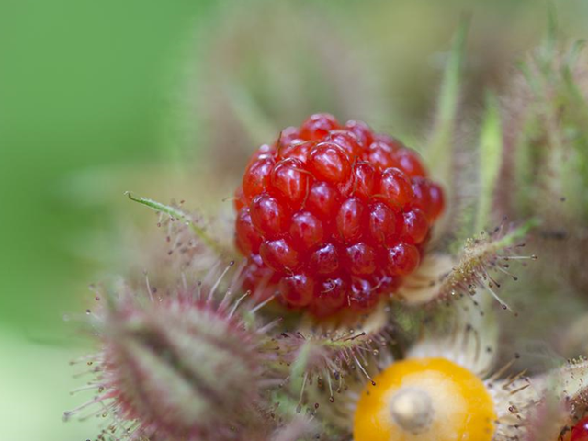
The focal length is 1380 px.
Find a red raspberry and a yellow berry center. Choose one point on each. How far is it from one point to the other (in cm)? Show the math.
Red raspberry: at (333, 215), depth ≈ 8.2 cm
Yellow berry center: at (424, 423), depth ≈ 8.2 cm
Difference in the image plane ≈ 1.4 cm
Depth difference = 8.2 − 8.2 = 0.0 cm
Total distance = √(difference in the image plane² + depth difference²) = √(1.4² + 0.0²) = 1.4 cm
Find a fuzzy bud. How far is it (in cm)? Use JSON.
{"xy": [180, 369], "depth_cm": 7.6}
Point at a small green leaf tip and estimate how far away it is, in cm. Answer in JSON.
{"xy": [446, 115], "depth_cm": 9.3}
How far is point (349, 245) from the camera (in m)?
0.083
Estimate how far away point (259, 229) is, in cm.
8.3
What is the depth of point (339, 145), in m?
0.084
